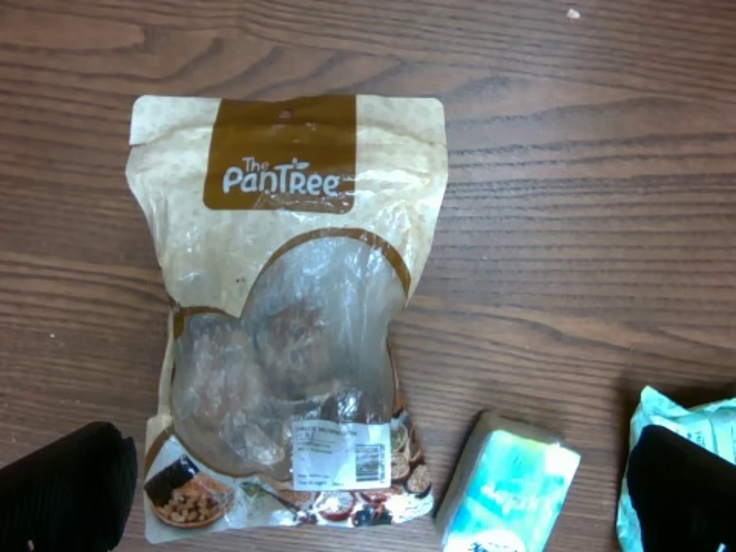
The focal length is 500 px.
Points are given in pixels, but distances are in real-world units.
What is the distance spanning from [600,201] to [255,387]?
0.20m

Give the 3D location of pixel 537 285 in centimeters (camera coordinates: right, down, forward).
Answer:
(9.1, 0.5, 26.8)

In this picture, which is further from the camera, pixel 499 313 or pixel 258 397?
pixel 499 313

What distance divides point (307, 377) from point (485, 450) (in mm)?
98

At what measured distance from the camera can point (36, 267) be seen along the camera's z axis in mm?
262

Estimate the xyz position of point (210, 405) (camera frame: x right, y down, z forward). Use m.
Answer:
(-0.075, 0.062, 0.236)

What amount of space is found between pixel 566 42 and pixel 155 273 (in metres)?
0.24

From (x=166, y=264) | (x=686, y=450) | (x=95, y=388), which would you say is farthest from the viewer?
(x=95, y=388)

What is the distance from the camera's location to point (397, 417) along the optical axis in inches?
9.74

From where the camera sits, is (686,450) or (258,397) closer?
(686,450)

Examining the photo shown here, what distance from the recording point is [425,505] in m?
0.26

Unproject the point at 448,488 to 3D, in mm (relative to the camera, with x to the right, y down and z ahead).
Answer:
(45, 120, 280)

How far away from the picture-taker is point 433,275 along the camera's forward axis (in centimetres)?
26.6

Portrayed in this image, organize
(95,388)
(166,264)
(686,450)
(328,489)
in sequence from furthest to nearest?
(95,388) > (328,489) > (166,264) > (686,450)

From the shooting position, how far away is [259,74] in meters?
0.25

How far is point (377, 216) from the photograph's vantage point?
0.23 m

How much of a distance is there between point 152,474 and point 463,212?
20.6cm

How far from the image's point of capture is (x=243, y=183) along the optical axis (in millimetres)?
226

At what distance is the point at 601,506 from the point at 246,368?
21.8 centimetres

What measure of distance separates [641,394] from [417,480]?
126 mm

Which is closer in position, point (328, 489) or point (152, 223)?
point (152, 223)

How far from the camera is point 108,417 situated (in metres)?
0.27

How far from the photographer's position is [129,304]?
26.5cm
